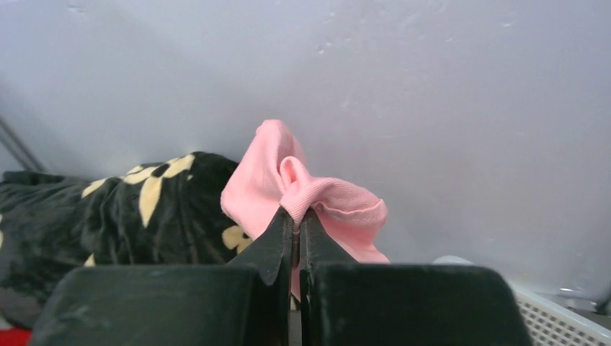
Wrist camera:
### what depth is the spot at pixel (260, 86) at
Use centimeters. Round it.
I'd estimate 48cm.

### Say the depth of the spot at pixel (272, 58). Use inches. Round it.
Depth: 18in.

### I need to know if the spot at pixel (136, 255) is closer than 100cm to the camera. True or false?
true

